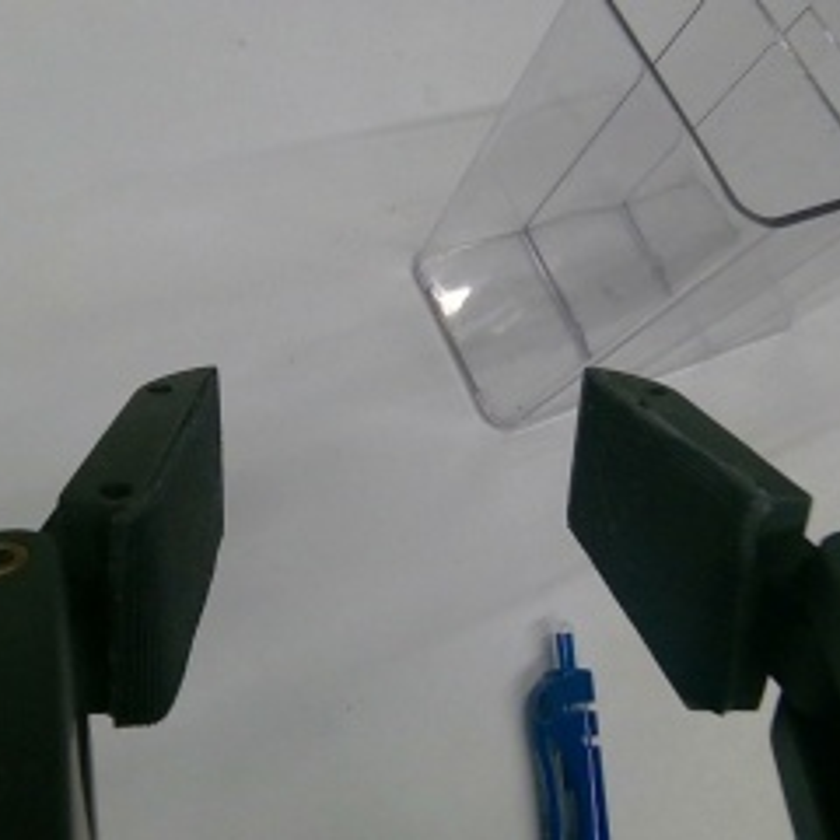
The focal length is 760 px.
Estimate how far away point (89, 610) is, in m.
0.074
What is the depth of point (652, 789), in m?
0.190
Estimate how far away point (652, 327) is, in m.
0.160
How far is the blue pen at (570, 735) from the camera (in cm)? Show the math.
Physical size ≈ 1.5 cm
Edges: (532, 740), (595, 733)
Size in the image = √((595 - 532)² + (740 - 733)²) = 63 px
Distance = focal length · physical size / size in the image = 760 · 1.5 / 63 = 18.1 cm
